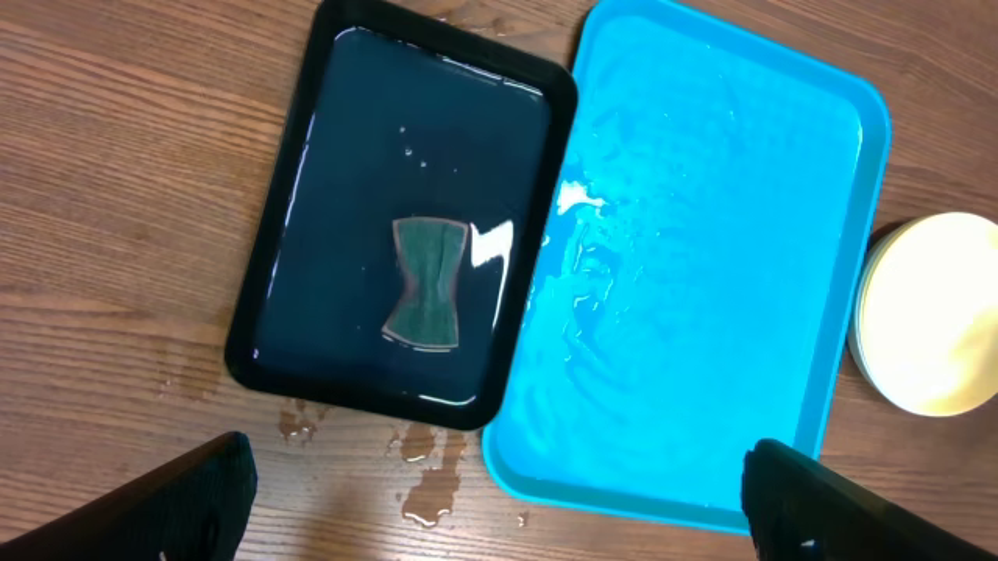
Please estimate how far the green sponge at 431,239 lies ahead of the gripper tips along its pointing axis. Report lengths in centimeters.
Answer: 26.5 cm.
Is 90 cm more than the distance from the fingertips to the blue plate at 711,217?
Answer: Yep.
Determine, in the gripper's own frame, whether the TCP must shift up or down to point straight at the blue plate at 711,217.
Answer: Down.
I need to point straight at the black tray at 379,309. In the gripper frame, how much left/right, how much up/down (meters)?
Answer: 0.089 m to the left and 0.110 m down.
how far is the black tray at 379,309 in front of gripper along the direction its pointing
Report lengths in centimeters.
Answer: 25.4 cm.
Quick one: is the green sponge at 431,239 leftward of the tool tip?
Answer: Yep.
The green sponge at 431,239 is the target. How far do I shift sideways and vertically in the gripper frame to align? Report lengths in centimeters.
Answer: 4.9 cm to the left and 5.9 cm down.
